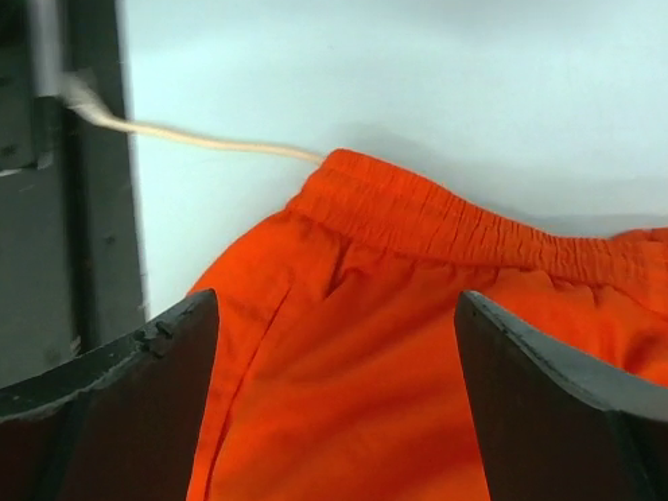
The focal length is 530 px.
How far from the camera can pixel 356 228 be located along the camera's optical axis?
0.958 ft

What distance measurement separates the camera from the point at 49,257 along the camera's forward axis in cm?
30.5

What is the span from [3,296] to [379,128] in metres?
0.242

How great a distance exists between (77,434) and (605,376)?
0.081 m

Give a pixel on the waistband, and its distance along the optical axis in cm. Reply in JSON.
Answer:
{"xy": [496, 239], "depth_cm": 28.0}

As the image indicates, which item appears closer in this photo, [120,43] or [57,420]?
[57,420]

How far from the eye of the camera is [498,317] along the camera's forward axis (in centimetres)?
12.0

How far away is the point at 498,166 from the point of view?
333 mm

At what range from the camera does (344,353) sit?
10.22 inches

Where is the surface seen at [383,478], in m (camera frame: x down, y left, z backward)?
(0.101, -0.022, -0.235)

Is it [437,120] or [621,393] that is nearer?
[621,393]

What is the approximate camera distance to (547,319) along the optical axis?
24.6cm

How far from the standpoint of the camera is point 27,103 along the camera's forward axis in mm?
301

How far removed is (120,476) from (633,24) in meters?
0.400

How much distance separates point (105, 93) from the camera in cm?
31.7

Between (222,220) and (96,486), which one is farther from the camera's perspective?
(222,220)

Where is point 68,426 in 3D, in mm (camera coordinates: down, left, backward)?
(23, 35, -70)

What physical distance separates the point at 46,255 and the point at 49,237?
0.034ft
